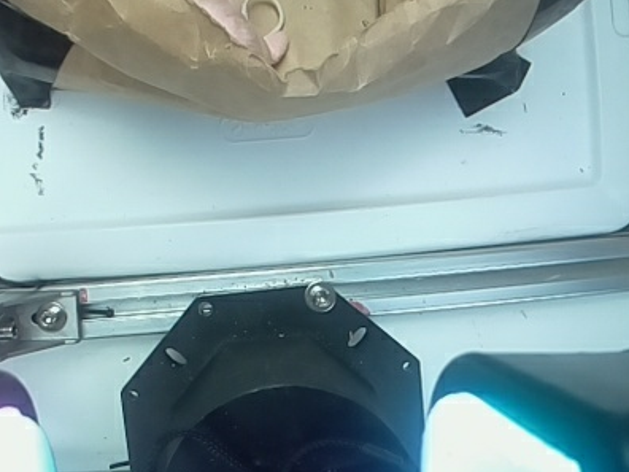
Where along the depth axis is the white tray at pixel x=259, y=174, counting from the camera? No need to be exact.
31cm.
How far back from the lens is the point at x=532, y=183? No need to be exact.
33cm.
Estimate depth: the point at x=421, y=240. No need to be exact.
32cm.
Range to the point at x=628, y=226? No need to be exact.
35cm.
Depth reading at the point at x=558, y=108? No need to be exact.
33cm.
